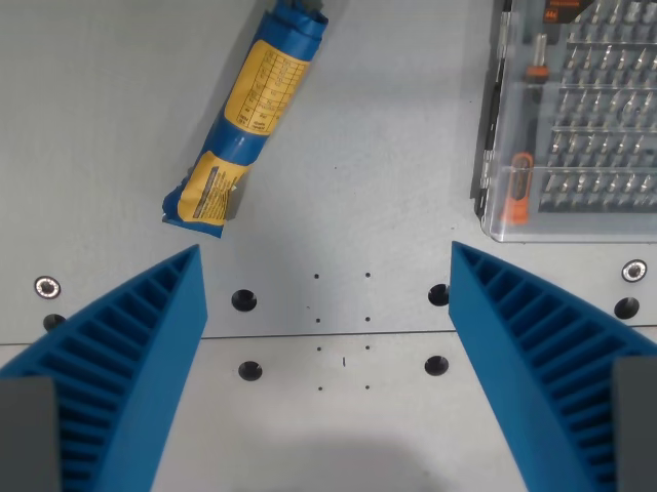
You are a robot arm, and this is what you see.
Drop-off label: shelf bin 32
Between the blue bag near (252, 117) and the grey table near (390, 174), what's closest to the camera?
the blue bag
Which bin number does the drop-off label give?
Bin 32
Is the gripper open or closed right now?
The gripper is open, with a wide gap between its two fingers.
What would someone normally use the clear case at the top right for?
It is for storing and carrying small metal tool bits so they stay organised.
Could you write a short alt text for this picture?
A gripper with two blue ribbed fingers hovers above a pale grey surface with a blue and yellow packet and a clear case of metal bits.
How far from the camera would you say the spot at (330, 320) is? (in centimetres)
45.7 centimeters
